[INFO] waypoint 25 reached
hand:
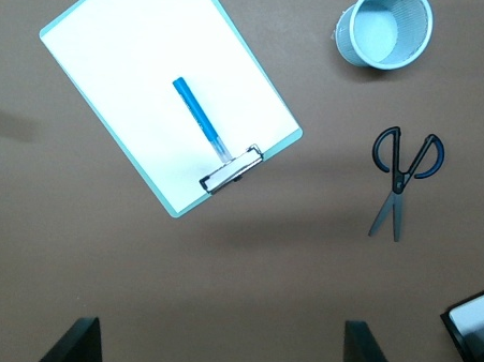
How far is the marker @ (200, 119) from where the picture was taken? ~554 millimetres
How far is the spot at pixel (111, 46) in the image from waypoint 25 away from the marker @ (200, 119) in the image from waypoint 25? ~152 millimetres
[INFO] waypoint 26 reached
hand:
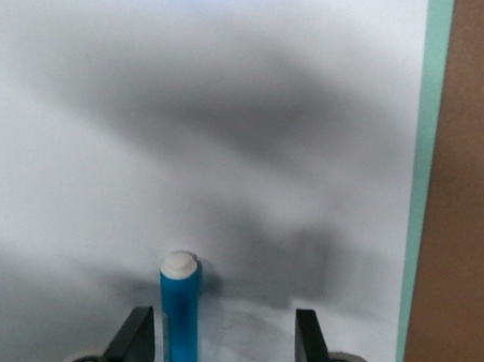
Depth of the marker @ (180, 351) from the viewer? ~183 millimetres
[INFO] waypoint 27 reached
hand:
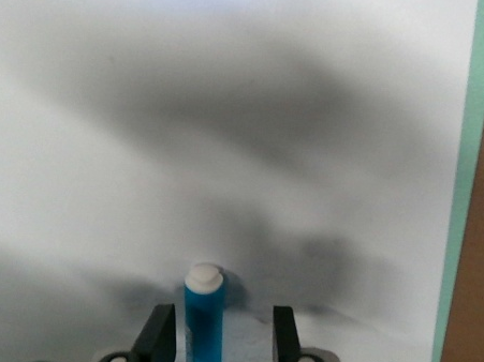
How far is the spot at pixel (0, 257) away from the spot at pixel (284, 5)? ~155 millimetres
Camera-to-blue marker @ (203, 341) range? ~166 millimetres
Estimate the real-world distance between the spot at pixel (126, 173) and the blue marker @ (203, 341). ~74 millimetres
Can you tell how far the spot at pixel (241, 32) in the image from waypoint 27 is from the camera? ~142 millimetres
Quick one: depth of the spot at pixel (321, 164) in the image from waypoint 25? ~575 millimetres
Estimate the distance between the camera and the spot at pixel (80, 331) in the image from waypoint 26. ~198 millimetres
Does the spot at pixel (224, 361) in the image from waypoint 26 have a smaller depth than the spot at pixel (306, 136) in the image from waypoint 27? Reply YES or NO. NO
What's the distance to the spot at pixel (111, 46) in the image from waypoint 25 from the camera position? ~552 millimetres
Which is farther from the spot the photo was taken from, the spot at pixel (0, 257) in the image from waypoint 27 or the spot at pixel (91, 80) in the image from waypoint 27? the spot at pixel (0, 257) in the image from waypoint 27
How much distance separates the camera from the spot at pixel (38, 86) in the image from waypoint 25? ~570 millimetres
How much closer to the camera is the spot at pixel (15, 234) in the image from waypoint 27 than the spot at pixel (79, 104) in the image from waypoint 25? 398 millimetres
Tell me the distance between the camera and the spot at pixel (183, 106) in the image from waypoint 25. ~565 millimetres
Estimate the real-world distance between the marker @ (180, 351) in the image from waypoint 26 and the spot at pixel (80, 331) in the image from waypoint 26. ~52 millimetres
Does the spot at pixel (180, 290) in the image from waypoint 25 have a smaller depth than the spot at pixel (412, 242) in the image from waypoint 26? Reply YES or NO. NO
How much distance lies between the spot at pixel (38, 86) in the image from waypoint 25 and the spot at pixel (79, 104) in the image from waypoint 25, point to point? ~60 millimetres
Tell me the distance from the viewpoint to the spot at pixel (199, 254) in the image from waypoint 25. ~614 millimetres
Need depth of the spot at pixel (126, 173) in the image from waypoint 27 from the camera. ~162 millimetres
